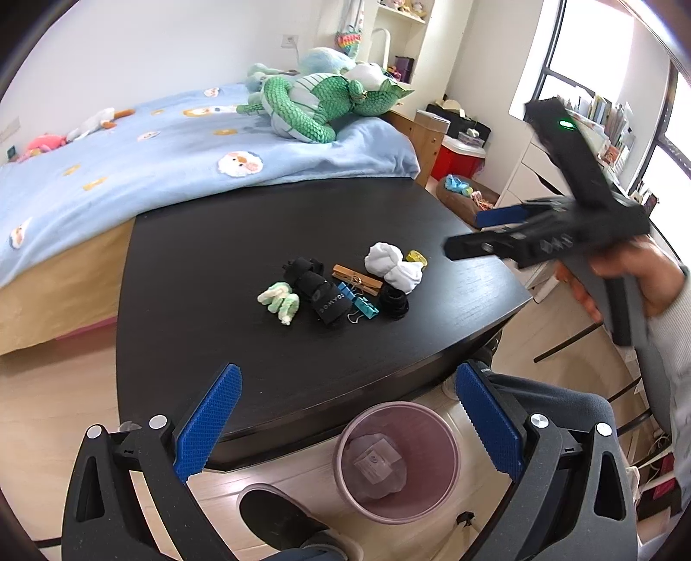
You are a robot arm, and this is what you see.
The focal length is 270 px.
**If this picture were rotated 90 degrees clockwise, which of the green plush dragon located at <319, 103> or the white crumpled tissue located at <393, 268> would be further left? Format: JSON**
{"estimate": "the white crumpled tissue"}

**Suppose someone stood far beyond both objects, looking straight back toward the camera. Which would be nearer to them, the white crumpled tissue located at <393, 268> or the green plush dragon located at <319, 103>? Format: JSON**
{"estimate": "the green plush dragon"}

